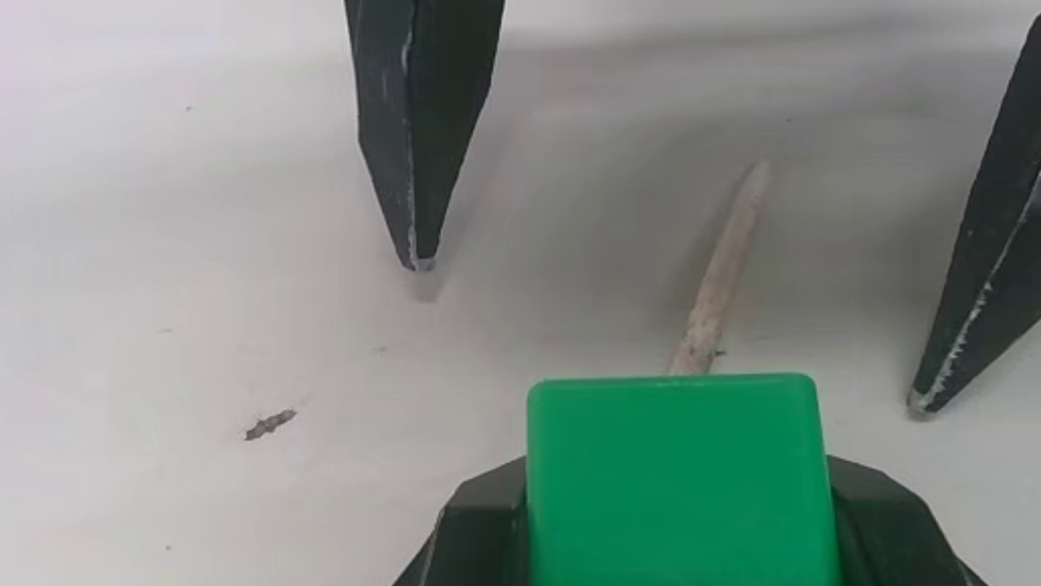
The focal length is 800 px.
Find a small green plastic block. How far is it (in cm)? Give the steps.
Position in the image: (684, 552)
Endpoints: (531, 535), (834, 526)
Size in the image = √((834 - 531)² + (535 - 526)²) = 303 px
Real size ≈ 2.7 cm
Depth = focal length · real size / size in the image = 800 · 2.7 / 303 = 7.1 cm
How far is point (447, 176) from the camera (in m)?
0.110
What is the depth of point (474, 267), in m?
0.119
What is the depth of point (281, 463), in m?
0.106
